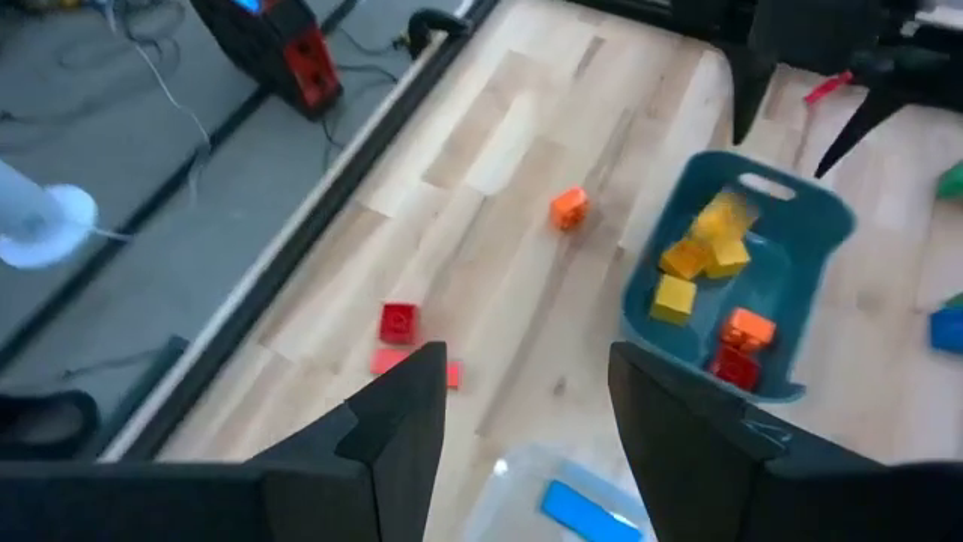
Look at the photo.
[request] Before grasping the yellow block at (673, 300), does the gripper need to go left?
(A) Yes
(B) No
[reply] (B) No
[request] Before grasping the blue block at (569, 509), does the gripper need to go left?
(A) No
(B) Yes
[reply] (A) No
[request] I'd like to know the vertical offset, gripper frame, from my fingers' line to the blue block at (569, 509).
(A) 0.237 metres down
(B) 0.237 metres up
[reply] (A) 0.237 metres down
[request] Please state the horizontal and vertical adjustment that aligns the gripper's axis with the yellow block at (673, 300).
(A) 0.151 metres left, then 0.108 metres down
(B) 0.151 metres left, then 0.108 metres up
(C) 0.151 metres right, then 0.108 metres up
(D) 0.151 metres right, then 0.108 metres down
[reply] (D) 0.151 metres right, then 0.108 metres down
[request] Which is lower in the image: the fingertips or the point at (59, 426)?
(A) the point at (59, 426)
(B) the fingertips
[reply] (A) the point at (59, 426)
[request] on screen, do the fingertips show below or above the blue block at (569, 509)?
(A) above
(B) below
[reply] (A) above
